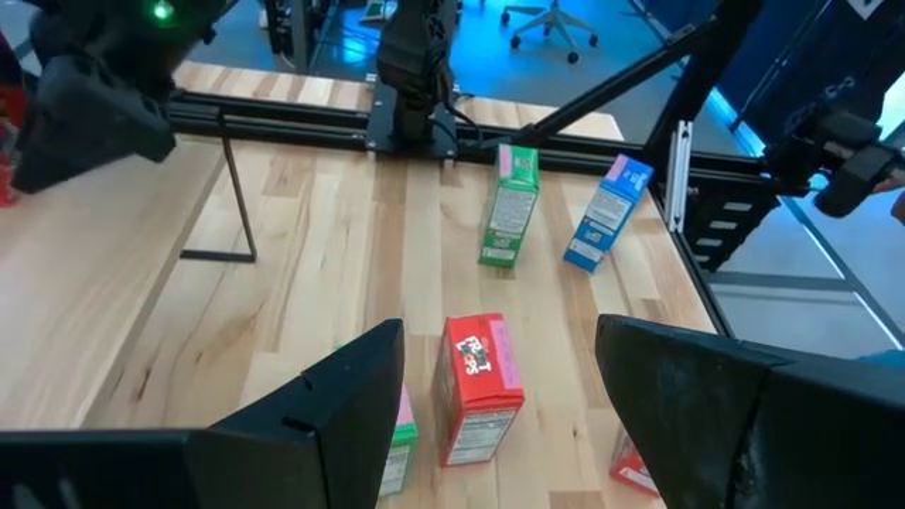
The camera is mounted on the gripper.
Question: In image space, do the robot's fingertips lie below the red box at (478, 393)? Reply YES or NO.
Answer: NO

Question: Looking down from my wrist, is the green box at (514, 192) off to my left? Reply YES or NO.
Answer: NO

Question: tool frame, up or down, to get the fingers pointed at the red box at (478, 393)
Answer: down

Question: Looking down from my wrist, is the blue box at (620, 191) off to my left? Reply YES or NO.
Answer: NO

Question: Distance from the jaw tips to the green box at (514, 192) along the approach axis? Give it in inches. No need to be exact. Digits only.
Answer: 14

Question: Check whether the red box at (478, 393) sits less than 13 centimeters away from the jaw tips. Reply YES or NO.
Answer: NO

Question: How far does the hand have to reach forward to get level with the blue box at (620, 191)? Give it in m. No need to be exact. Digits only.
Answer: 0.38

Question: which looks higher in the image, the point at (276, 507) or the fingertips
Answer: the fingertips

